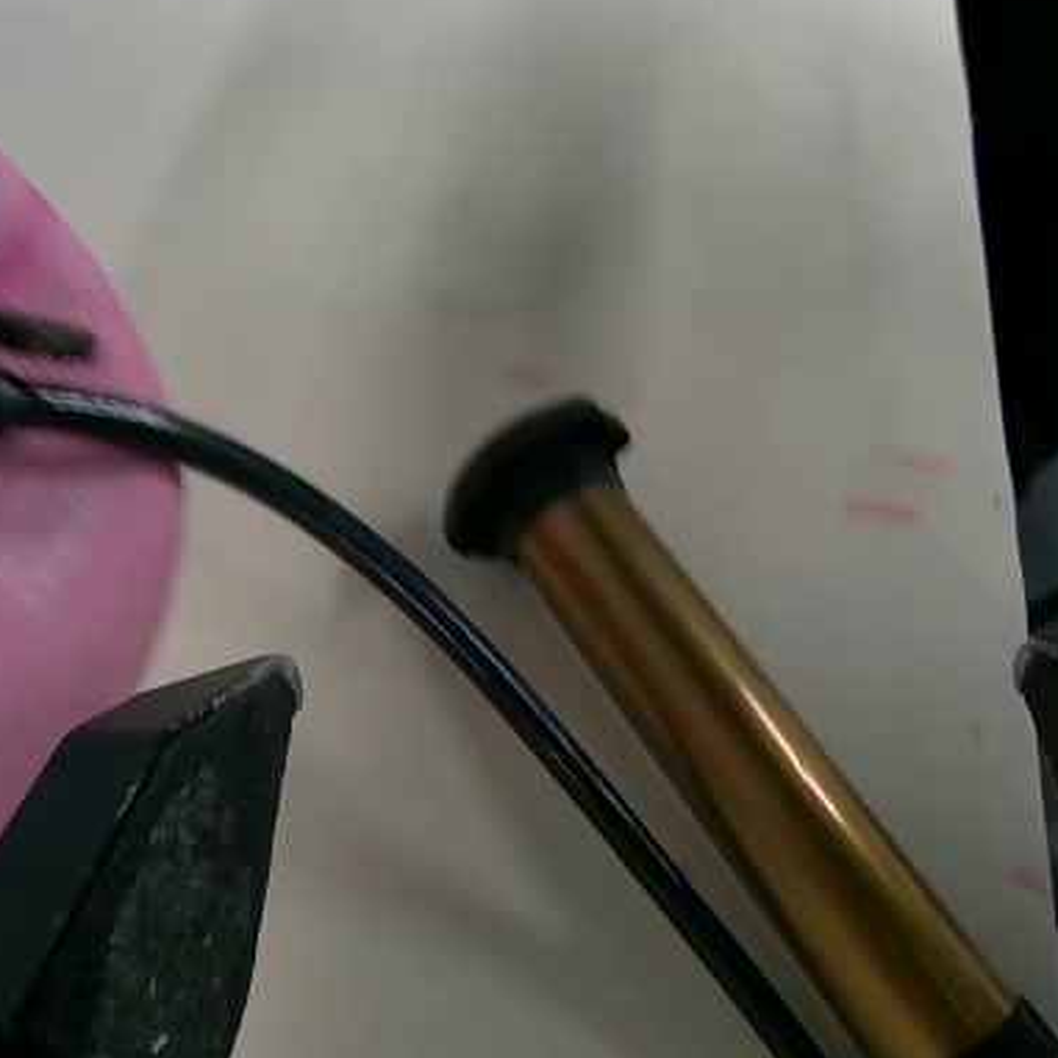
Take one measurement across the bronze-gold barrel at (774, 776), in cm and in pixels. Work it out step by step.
Actual span ≈ 15.0 cm
Endpoints: (497, 436), (986, 1037)
Span in pixels = √((986 - 497)² + (1037 - 436)²) = 775 px
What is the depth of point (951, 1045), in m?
0.185
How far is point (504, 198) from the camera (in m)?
0.330
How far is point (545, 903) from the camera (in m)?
0.205
